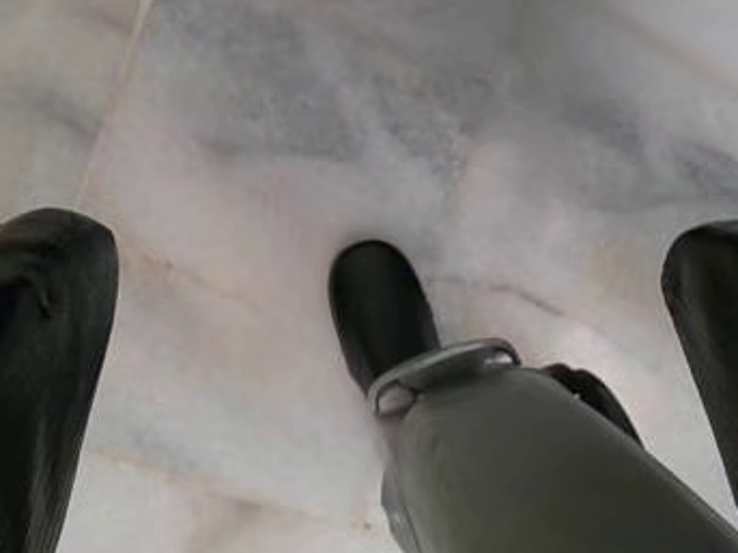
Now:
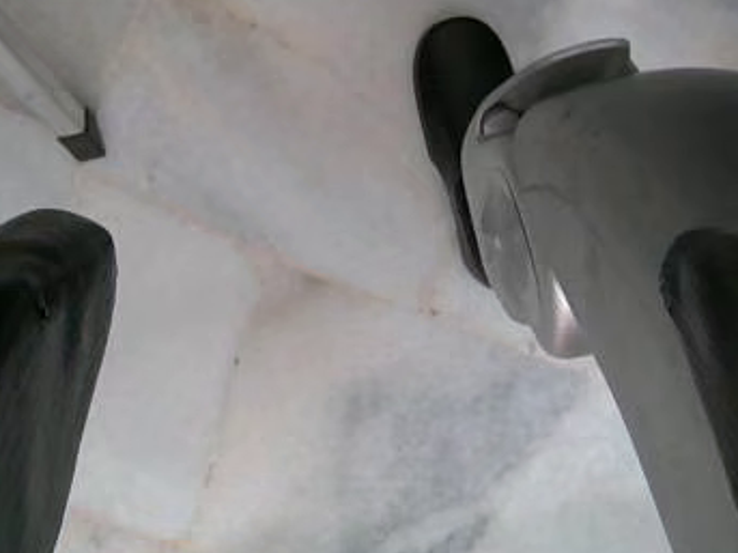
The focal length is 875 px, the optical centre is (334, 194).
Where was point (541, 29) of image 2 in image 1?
[437, 246]
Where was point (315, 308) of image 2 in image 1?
[250, 534]
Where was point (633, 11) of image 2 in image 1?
[518, 223]
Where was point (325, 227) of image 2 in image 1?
[254, 452]
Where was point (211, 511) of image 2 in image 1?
out of view
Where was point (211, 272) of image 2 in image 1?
[145, 508]
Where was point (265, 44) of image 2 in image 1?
[182, 282]
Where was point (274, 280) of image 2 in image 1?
[207, 510]
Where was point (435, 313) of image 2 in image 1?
[368, 526]
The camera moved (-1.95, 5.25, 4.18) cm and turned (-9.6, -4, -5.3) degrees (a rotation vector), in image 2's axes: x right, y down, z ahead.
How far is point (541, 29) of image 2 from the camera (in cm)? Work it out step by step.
Match in image 1: (437, 246)
Lens distortion: small
With the camera's turn undone = (437, 246) rotated by (9.6, 4, 5.3) degrees = (502, 111)
Disparity in y = 111 − 29 = 82 px
Pixels from centre = 111 − 194 = -83 px
Depth = (focal length × move down − pixels from centre × move ahead) / disparity = (875 × 5.25 − (-83) × 4.18) / 82 = (4593.75 − (-346.94)) / 82 = 4940.69 / 82 = 60.3 cm
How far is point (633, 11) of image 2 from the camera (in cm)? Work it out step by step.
Match in image 1: (518, 223)
Lens distortion: small
With the camera's turn undone = (518, 223) rotated by (9.6, 4, 5.3) degrees = (588, 95)
Disparity in y = 95 − 11 = 84 px
Pixels from centre = 95 − 194 = -99 px
Depth = (focal length × move down − pixels from centre × move ahead) / disparity = (875 × 5.25 − (-99) × 4.18) / 84 = (4593.75 − (-413.82)) / 84 = 5007.57 / 84 = 59.6 cm
